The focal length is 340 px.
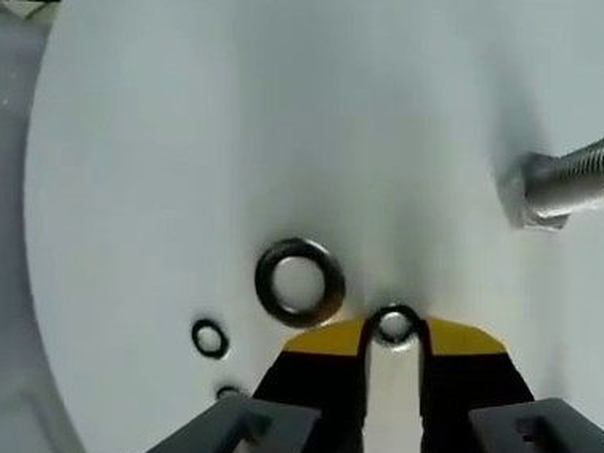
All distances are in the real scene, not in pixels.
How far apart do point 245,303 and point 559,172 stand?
129 millimetres

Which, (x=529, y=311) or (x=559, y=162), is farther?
(x=529, y=311)

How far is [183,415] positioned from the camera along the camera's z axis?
0.496 ft

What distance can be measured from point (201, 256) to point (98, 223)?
7.1 cm

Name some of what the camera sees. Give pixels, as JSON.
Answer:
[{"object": "small metal ring", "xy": [399, 325]}]

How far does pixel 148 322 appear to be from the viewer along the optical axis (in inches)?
6.09

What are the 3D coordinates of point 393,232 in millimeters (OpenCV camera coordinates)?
(35, 3, 129)

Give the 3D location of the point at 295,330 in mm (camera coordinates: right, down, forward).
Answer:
(-4, 43, 137)

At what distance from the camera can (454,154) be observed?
123 mm

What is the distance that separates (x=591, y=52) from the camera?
105mm

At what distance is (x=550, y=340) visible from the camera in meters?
0.113

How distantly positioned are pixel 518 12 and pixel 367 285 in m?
0.148

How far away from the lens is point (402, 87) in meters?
0.128

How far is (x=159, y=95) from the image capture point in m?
0.155

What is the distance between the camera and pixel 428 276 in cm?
12.5

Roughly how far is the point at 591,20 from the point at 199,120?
21.1 centimetres

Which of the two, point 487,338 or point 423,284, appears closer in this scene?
point 487,338

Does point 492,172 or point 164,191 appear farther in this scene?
point 164,191
